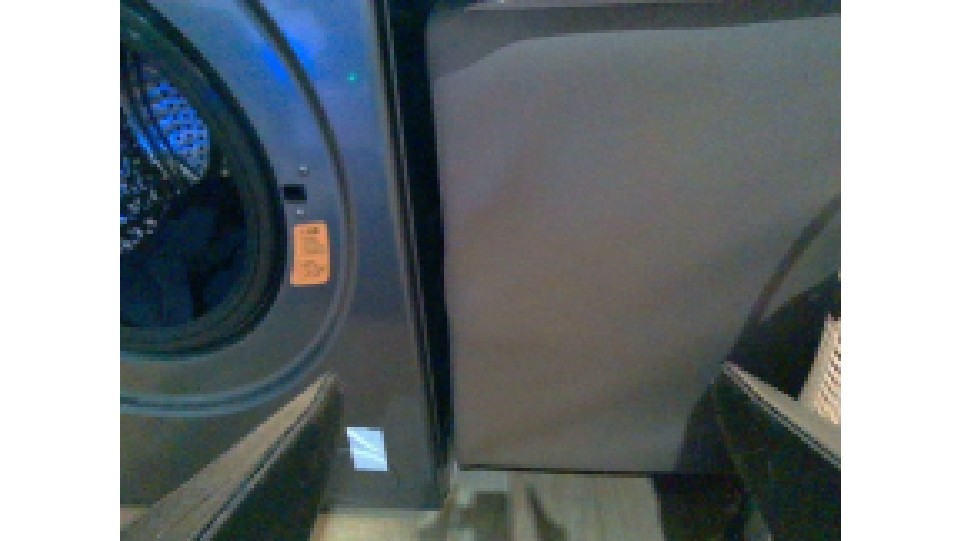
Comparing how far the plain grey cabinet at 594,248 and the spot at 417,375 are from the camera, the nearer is the plain grey cabinet at 594,248.
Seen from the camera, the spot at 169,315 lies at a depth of 421 mm.
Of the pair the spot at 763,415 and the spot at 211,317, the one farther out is the spot at 211,317.
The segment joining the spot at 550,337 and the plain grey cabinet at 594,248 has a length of 90 mm.
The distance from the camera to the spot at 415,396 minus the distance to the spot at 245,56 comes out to 148 mm.
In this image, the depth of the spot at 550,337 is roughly 368 mm.
